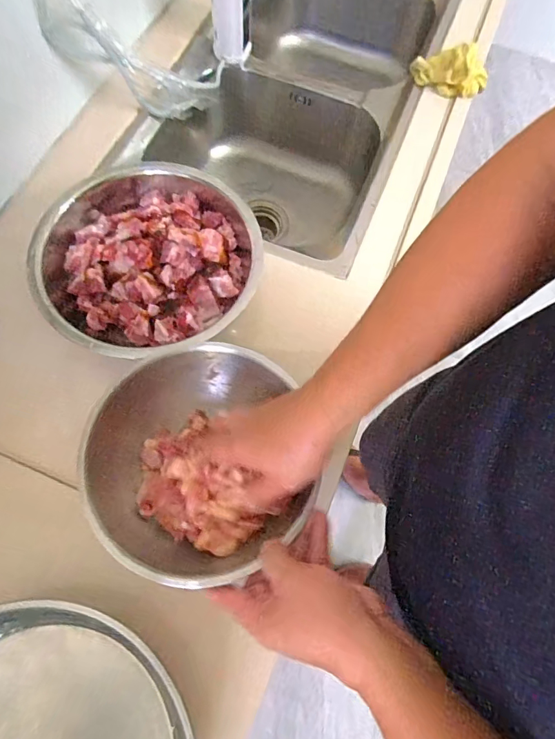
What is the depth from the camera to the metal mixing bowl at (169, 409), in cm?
44.0
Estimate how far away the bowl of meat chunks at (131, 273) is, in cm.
53.7
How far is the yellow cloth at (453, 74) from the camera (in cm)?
70.8
